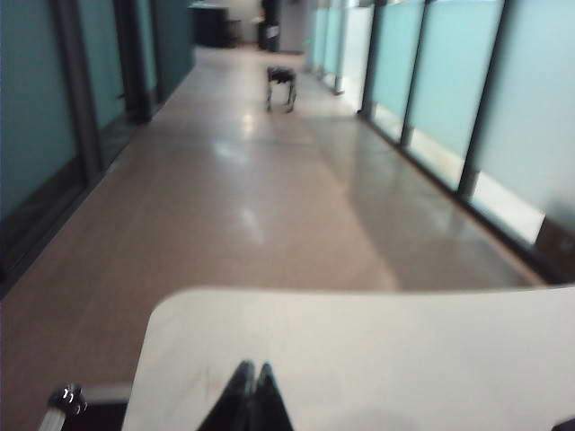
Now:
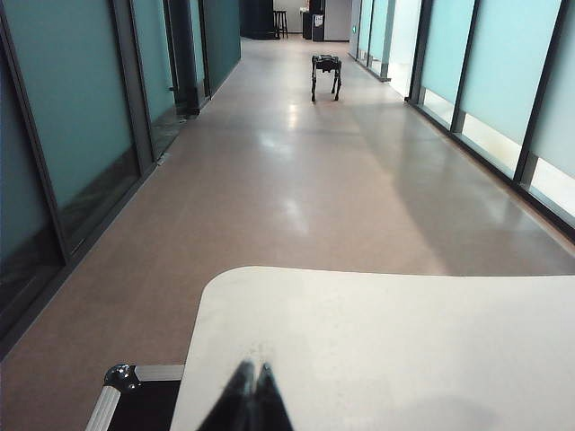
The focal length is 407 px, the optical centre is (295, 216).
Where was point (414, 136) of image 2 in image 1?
[365, 148]
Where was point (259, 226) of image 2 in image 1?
[213, 237]
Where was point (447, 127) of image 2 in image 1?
[397, 141]
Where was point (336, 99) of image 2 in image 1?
[291, 110]
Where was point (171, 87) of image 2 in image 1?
[121, 94]
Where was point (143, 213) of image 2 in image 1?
[90, 224]
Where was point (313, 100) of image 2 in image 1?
[268, 110]
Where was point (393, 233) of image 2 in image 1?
[346, 242]
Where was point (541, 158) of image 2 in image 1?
[482, 171]
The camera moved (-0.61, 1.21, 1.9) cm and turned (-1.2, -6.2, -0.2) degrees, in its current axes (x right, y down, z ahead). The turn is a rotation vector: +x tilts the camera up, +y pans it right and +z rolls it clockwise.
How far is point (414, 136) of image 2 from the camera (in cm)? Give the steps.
Same point in image 1: (365, 148)
Lens distortion: small
With the camera's turn undone = (365, 148) rotated by (1.2, 6.2, 0.2) degrees = (412, 138)
Parallax in x = 412 - 414 = -2 px, too small to triangulate
Depth: about 343.3 cm
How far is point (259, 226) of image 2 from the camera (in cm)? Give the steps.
Same point in image 1: (213, 237)
Lens distortion: small
With the camera's turn undone = (213, 237) rotated by (1.2, 6.2, 0.2) degrees = (258, 228)
Parallax in y = 228 - 226 = 2 px, too small to triangulate
Depth: about 202.3 cm
